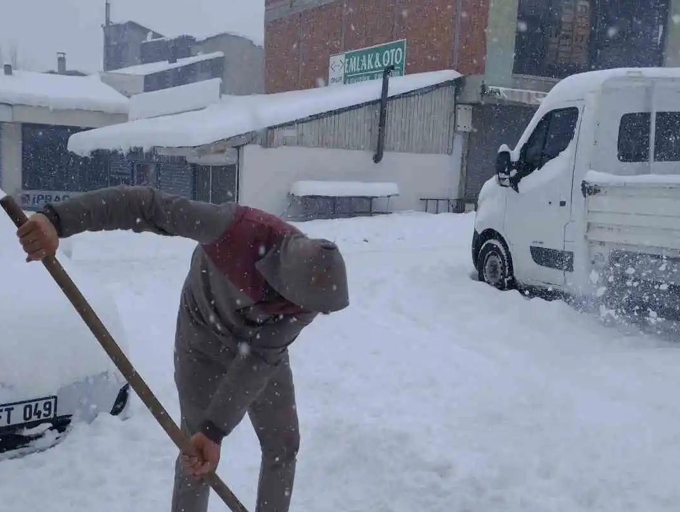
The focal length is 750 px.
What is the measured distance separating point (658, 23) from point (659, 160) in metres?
15.2

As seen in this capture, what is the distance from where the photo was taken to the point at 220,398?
244 centimetres

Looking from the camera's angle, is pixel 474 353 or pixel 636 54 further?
pixel 636 54

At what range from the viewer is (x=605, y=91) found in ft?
23.6

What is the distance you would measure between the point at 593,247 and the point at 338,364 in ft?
9.11

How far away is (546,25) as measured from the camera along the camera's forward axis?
19.2 m

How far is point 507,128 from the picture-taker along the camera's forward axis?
19420 mm

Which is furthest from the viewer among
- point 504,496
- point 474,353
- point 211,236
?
point 474,353

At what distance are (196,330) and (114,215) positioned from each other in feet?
1.77

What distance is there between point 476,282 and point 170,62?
31099 millimetres

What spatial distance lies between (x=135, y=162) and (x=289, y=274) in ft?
67.9

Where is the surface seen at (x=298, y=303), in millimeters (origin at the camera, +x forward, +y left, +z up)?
(2303, 129, -145)

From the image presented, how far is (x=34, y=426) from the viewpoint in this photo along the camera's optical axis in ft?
11.2

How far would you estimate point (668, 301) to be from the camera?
650cm

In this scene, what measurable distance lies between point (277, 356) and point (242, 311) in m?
0.19

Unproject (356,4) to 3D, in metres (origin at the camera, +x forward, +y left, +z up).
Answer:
(22.02, -0.48, 7.23)

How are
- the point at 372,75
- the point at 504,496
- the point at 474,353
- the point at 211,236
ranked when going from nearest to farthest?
the point at 211,236 → the point at 504,496 → the point at 474,353 → the point at 372,75

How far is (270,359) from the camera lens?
247cm

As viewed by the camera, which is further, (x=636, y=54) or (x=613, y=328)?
(x=636, y=54)

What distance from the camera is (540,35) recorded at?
19.2 metres

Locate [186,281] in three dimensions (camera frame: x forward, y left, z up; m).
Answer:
(2.72, 0.56, -0.09)

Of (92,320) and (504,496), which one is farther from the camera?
(504,496)

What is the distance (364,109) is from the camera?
1688cm
